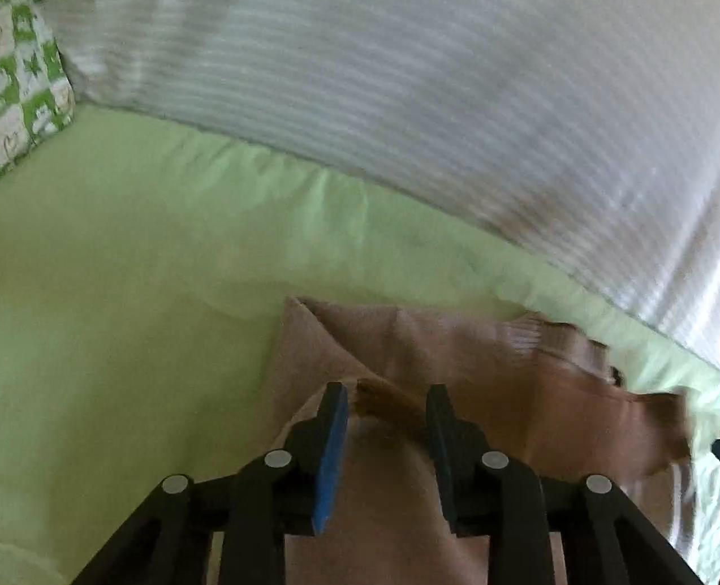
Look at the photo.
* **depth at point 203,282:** 17 cm
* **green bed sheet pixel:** 111,319
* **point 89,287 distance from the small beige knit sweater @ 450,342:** 20 cm
